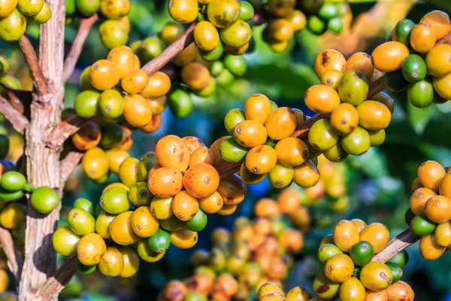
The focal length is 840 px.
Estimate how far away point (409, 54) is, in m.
0.33
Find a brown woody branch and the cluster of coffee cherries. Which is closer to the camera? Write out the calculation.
Brown woody branch: at (77, 46), depth ≈ 45.1 cm
Cluster of coffee cherries: at (148, 208), depth ≈ 36.5 cm
Compare the depths: 36.5 < 45.1
Closer to the camera: cluster of coffee cherries
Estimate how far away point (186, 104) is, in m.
0.46
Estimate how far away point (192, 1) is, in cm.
39.7
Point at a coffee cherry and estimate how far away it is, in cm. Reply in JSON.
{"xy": [389, 56], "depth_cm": 32.7}
